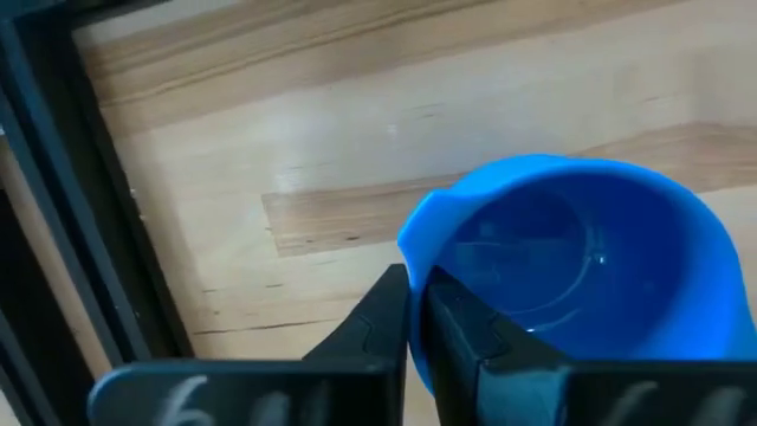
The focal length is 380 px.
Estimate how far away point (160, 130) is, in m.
0.14
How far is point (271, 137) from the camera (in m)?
0.13
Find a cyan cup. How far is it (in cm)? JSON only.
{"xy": [584, 244], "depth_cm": 12.0}
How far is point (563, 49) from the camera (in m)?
0.12
